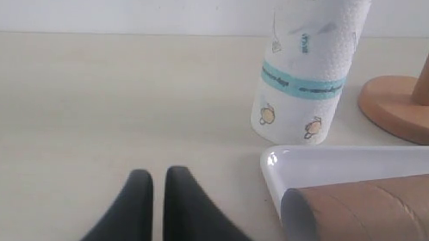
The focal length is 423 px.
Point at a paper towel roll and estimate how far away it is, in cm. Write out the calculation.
Location: (316, 29)
Opposite edges: (274, 9), (359, 38)
Size in the image = √((359 − 274)² + (38 − 9)²) = 90 px
Actual size ≈ 7.9 cm
Depth = focal length × actual size / size in the image = 423 × 7.9 / 90 = 37.1 cm
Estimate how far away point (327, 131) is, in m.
0.445
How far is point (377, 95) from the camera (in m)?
0.492
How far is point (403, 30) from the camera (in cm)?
69.1
